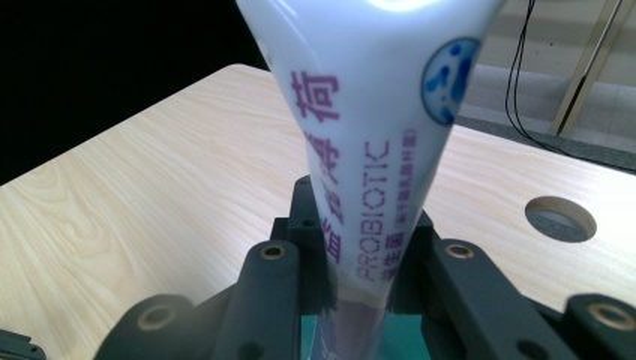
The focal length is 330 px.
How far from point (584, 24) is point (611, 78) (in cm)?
20.3

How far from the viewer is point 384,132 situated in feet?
0.157

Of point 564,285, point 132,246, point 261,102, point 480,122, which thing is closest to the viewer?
point 564,285

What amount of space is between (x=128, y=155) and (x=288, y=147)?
224 millimetres

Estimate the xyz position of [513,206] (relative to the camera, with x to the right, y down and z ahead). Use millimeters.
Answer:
(173, 23, 285)

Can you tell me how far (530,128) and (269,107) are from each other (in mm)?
1288

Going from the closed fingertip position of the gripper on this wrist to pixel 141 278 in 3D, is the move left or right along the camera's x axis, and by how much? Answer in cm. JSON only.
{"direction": "left", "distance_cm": 16.4}

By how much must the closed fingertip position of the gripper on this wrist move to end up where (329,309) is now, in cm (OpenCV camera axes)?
(-0.6, 2.7, -2.8)

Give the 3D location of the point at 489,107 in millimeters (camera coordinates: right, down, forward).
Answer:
(747, -314, 1408)

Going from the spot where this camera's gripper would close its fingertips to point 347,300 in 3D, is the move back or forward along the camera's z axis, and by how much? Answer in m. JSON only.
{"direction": "back", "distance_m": 0.034}

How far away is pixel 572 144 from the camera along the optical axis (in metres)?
1.237

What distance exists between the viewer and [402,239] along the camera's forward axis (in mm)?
66

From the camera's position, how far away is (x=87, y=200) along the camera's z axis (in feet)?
1.242

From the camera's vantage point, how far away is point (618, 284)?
0.225m

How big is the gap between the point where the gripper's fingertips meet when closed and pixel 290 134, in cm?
31.2

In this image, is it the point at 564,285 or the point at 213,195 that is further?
the point at 213,195

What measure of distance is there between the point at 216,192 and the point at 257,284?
1.008ft

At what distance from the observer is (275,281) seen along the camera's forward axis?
0.211 feet

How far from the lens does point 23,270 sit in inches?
12.40

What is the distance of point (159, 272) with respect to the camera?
0.289m

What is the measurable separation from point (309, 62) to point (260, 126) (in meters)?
0.406

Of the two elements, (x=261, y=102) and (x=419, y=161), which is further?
(x=261, y=102)

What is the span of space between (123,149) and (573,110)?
4.702ft

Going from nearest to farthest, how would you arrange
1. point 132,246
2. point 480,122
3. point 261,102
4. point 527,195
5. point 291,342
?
point 291,342 → point 527,195 → point 132,246 → point 261,102 → point 480,122

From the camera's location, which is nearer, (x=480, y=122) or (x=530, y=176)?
(x=530, y=176)

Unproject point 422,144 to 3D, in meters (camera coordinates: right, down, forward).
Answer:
(0.016, -0.005, 0.050)

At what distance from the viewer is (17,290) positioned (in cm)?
29.9
